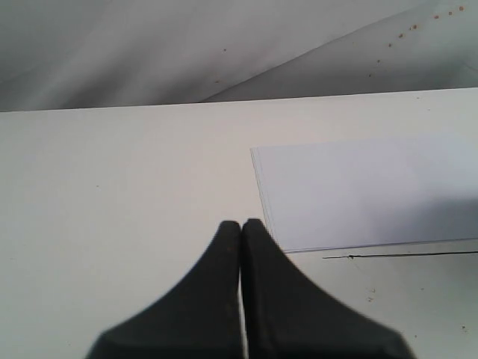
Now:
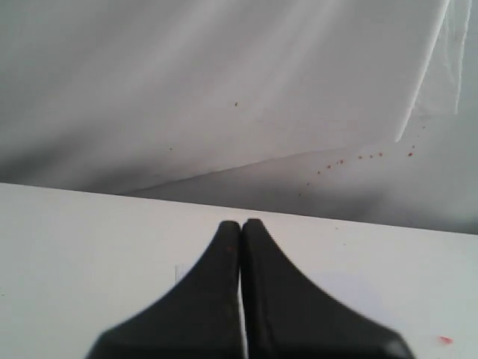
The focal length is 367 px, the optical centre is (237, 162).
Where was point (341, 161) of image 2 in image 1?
[415, 27]
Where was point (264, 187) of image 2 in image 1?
[330, 74]
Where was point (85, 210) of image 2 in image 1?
[155, 118]
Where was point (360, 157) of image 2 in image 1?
[436, 17]
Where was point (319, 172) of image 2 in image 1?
[390, 45]
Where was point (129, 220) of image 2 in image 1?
[198, 120]
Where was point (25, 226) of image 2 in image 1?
[104, 136]
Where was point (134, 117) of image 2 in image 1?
[181, 21]
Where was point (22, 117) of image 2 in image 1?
[77, 44]
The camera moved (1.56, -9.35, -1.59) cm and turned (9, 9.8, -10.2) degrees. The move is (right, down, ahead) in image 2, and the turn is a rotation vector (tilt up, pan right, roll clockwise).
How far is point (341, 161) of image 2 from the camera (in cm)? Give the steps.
Same point in image 1: (415, 27)
Lens distortion: small
Without the rotation = (415, 27) rotated by (-9, -9.8, 10.2) degrees = (352, 120)
Disparity in y = 120 − 161 = -41 px
Pixels from centre = 120 − 162 = -42 px
Depth = (focal length × move down − pixels from centre × move ahead) / disparity = (367 × (-9.35) − (-42) × (-1.59)) / (-41) = (-3431.45 − 66.78) / (-41) = -3498.23 / (-41) = 85.3 cm
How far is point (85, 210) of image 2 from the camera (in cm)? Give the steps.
Same point in image 1: (155, 118)
Lens distortion: small
Without the rotation = (155, 118) rotated by (-9, -9.8, 10.2) degrees = (92, 155)
Disparity in y = 155 − 210 = -55 px
Pixels from centre = 155 − 162 = -7 px
Depth = (focal length × move down − pixels from centre × move ahead) / disparity = (367 × (-9.35) − (-7) × (-1.59)) / (-55) = (-3431.45 − 11.13) / (-55) = -3442.58 / (-55) = 62.6 cm
